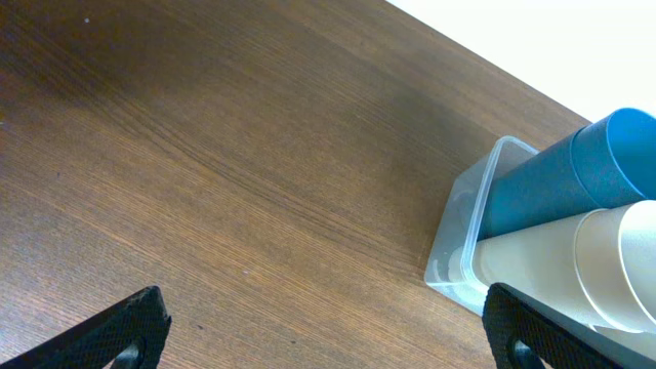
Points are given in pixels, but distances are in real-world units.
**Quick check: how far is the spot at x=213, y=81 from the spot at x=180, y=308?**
267 mm

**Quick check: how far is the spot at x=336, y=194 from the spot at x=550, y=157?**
223 mm

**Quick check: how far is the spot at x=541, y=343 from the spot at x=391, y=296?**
317 mm

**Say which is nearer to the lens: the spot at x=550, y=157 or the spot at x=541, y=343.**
the spot at x=541, y=343

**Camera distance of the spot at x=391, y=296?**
374 mm

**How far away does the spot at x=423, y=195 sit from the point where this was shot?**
437 mm

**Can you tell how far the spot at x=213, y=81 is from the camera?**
417 mm

